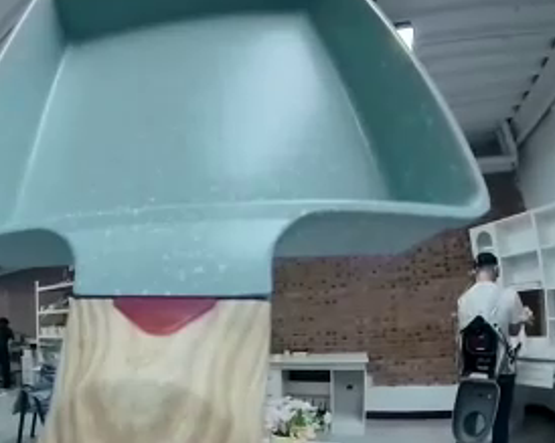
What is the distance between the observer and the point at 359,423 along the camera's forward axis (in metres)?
2.922

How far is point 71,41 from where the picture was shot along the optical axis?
7.72 inches

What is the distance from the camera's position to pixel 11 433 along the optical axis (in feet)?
6.106

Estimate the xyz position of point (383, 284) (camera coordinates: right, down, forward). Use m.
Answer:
(1.246, 0.674, 3.702)

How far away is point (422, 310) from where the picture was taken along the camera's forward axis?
3552 millimetres

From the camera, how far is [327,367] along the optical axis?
3.031m

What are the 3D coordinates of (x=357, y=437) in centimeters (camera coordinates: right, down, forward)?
(96.2, 205.1, 274.9)

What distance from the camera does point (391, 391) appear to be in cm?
334.4

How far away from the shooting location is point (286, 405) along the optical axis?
3.216 feet

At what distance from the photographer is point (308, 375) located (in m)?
3.444

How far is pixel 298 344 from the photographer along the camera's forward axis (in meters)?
3.685

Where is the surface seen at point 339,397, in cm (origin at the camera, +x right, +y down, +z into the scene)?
(80.6, 187.8, 322.7)
